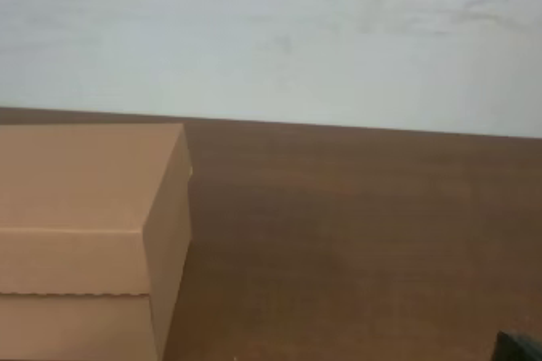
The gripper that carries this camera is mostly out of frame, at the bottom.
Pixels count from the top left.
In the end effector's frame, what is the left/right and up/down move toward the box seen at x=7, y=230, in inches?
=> It's 5 inches to the left and 3 inches down.
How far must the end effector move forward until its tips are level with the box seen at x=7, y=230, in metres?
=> Something like 0.15 metres.
